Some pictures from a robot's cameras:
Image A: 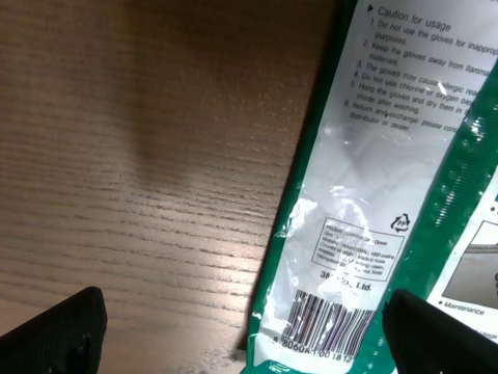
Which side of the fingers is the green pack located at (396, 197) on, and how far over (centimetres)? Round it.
6 centimeters right
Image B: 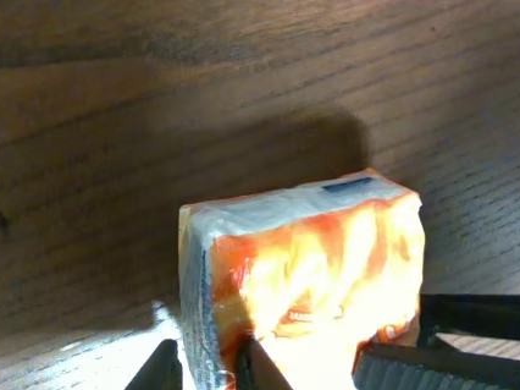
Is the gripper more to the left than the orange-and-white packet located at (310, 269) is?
Yes
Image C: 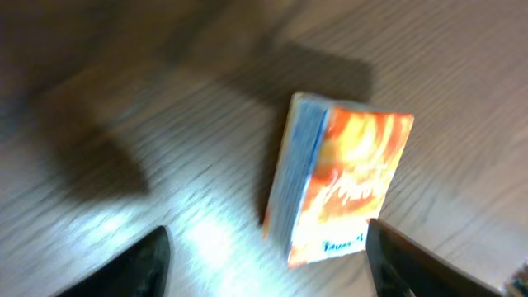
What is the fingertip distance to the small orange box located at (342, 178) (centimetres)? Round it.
Roughly 4 centimeters
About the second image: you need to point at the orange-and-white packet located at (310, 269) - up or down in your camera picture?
Up
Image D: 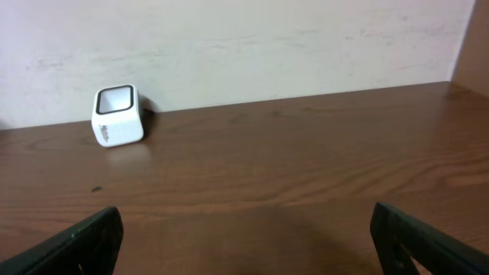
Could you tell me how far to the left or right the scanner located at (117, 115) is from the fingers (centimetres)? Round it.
24 centimeters left
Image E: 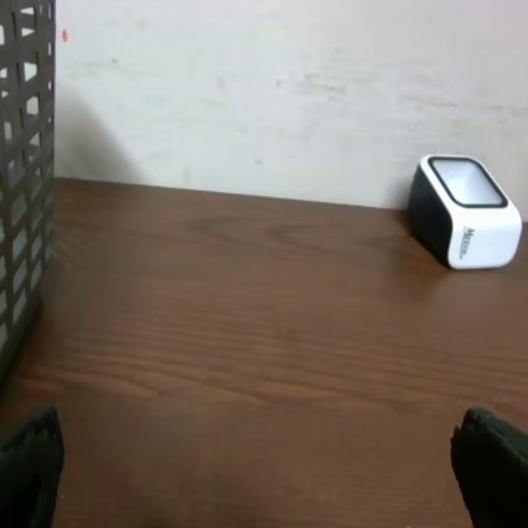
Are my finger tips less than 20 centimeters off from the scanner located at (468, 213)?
No
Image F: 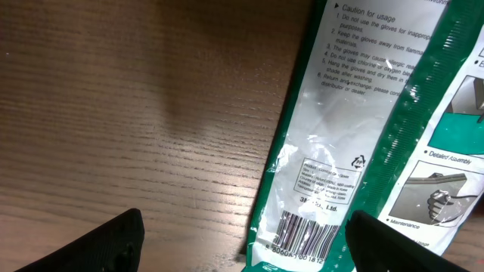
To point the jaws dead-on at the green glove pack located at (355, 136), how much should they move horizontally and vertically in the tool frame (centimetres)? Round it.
6 centimeters right, then 1 centimeter up
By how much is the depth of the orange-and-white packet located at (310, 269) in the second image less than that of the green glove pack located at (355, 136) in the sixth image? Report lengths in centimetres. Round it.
5 centimeters
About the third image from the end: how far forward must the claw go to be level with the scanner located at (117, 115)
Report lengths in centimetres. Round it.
Roughly 37 centimeters
